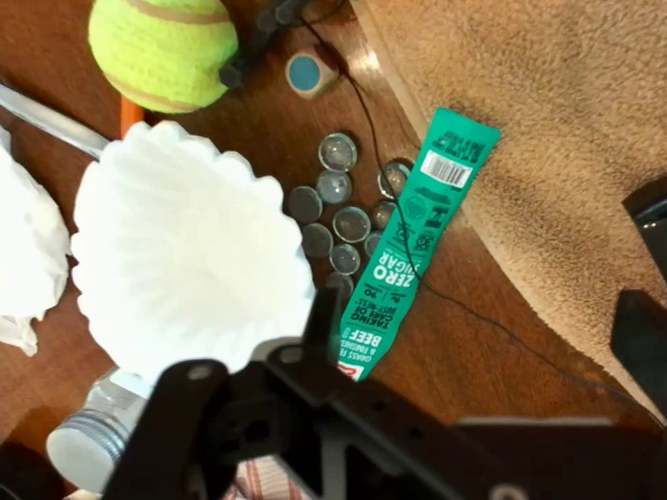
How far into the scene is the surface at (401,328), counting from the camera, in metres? around 0.301m
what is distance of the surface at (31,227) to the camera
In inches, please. around 13.9in
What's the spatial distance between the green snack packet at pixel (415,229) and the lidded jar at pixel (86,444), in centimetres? around 19.1cm
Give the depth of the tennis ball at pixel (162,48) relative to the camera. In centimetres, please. around 22.6cm
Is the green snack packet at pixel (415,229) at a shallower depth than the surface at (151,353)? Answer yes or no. yes
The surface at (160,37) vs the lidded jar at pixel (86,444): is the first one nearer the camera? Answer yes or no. yes
